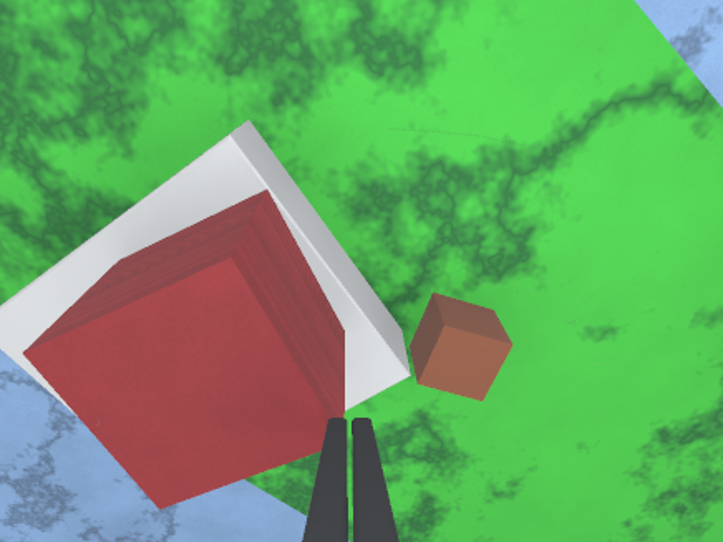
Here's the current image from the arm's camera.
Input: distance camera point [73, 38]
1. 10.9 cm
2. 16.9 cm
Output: 2
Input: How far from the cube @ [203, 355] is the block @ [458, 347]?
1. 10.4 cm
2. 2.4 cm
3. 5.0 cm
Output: 1
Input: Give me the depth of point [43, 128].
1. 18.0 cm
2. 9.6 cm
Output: 1
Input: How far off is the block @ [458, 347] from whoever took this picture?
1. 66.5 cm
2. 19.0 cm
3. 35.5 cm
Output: 2
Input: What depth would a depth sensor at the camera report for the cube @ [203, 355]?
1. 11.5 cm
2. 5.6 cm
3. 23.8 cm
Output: 1
